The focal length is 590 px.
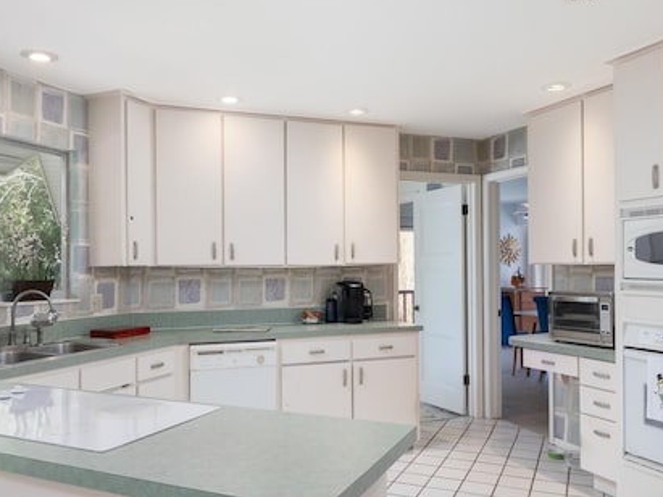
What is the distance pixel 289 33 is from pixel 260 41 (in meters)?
0.17

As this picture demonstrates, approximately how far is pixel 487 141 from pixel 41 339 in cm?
380

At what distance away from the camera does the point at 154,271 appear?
13.4ft

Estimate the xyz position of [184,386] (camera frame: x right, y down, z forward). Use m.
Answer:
(-0.92, 0.87, 3.59)

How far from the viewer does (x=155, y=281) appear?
4.07m

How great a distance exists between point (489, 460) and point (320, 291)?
176cm

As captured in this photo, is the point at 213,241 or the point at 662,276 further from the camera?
the point at 213,241

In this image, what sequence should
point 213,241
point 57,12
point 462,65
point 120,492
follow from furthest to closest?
point 213,241, point 462,65, point 57,12, point 120,492

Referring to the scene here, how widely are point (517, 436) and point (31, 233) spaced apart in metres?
3.73

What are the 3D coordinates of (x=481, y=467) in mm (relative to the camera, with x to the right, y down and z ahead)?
(983, 1435, 3758)

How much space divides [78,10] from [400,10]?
136cm

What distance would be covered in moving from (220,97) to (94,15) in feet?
4.08

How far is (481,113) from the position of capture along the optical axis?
170 inches

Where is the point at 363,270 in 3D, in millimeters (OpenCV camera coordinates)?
(261, 187, 4806)

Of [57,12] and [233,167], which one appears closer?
[57,12]

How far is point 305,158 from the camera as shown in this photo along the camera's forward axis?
4.29 meters

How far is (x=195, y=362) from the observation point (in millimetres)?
3616

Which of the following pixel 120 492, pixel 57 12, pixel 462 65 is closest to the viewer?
pixel 120 492

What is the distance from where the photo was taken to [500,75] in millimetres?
3475

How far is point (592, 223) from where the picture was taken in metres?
3.69

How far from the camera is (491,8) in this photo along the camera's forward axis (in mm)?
2606

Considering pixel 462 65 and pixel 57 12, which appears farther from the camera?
pixel 462 65

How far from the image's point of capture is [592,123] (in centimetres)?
373
